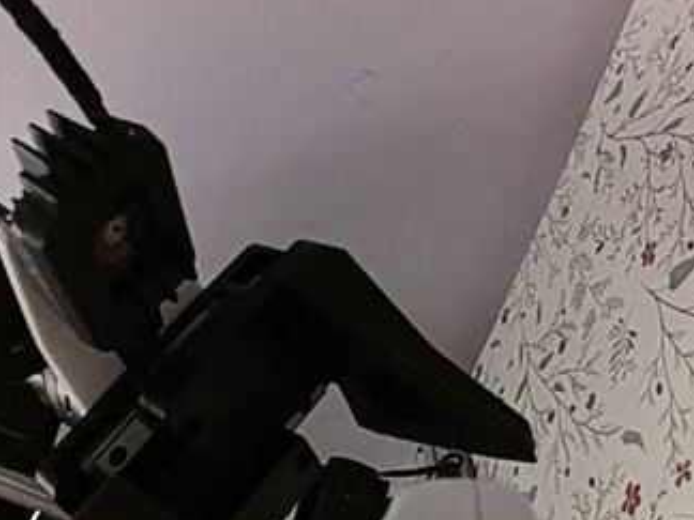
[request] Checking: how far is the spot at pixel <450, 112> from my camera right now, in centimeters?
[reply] Depth: 70.3 centimeters.
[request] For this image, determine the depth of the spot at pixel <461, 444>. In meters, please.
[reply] Looks like 0.201 meters.
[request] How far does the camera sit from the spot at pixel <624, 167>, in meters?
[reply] Depth: 0.531 meters.
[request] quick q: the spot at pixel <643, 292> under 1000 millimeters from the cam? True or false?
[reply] true
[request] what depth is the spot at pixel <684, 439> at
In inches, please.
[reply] 13.4 inches, roughly.
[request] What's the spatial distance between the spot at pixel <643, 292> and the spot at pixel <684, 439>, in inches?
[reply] I get 4.9 inches.
